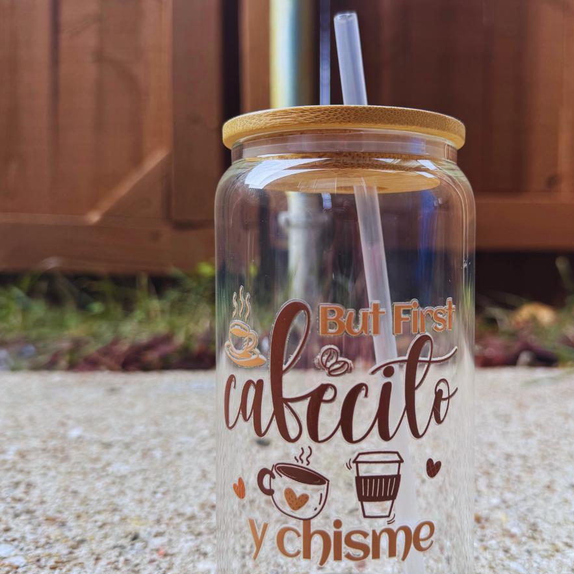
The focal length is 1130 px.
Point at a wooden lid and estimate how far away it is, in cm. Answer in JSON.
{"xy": [342, 121], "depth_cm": 29.1}
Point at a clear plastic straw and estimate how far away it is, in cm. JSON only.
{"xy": [376, 286], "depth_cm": 32.4}
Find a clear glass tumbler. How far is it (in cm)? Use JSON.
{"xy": [346, 396], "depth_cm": 31.5}
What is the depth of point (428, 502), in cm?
40.6
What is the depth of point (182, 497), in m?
0.436
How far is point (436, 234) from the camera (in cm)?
33.9
